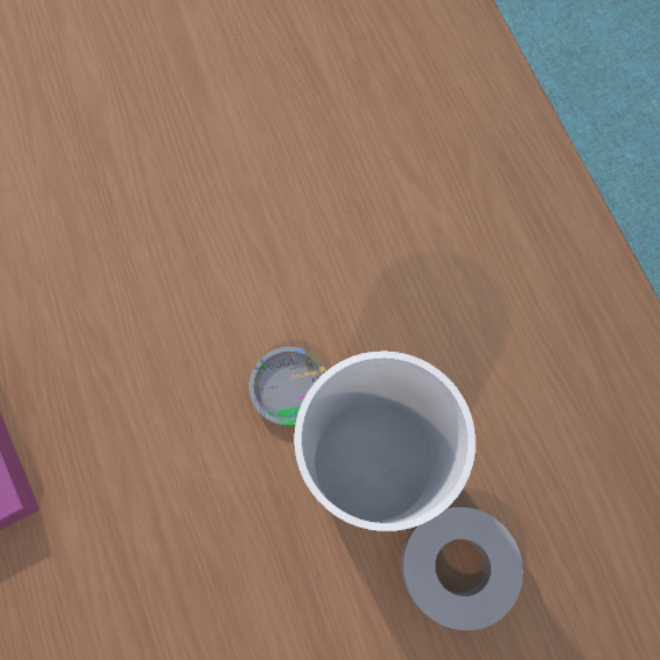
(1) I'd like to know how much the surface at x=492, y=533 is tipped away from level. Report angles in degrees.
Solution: 0
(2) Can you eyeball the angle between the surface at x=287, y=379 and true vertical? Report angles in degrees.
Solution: 90
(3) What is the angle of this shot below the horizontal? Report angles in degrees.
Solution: 73
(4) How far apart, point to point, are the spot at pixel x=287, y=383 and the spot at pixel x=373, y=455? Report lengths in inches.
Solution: 2.9
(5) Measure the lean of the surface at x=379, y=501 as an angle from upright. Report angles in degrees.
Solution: 90
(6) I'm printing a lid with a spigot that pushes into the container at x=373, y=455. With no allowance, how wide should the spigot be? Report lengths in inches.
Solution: 2.9
